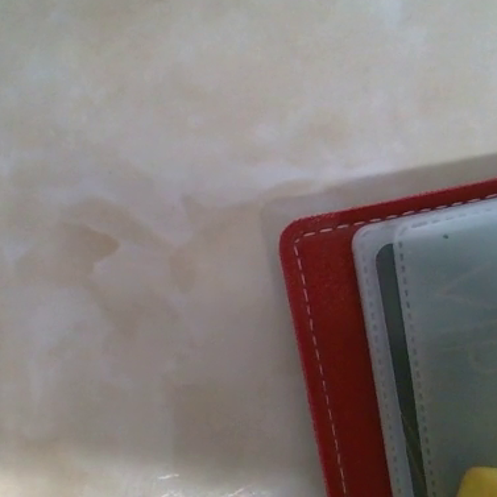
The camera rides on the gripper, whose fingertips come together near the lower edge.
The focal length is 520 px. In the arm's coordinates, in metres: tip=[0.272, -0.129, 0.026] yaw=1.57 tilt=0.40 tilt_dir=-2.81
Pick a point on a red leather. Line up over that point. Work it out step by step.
Red leather: at (321, 282)
Where the gripper would land: (212, 454)
Error right in the picture ≈ 0.021 m
Error up in the picture ≈ 0.037 m
Picture right, in the arm's axes = (cos(yaw), sin(yaw)) = (cos(1.57), sin(1.57)) = (0.001, 1.000)
Picture up, in the arm's axes = (-sin(yaw), cos(yaw)) = (-1.000, 0.001)
Move = error right × picture right + error up × picture up = 0.021 × (0.001, 1.000) + 0.037 × (-1.000, 0.001) = (-0.037, 0.021) m
Target = tip + move = (0.272, -0.129) + (-0.037, 0.021) = (0.235, -0.108) m
Distance to move = √((-0.037)² + 0.021²) = 0.043 m
Lined up already (within 0.02 m)? 0.043 ≥ 0.02, so no
